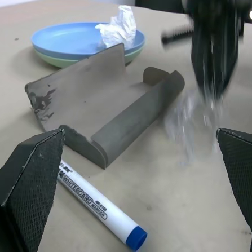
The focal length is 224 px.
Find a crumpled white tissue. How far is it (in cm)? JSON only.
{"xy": [118, 27], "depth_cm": 33.8}
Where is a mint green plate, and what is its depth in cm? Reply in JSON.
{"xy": [56, 59], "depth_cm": 30.7}
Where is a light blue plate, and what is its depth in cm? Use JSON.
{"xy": [70, 39], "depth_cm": 40.1}
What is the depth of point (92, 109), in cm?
24.6
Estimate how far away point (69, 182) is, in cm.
15.6
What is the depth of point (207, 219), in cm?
14.7
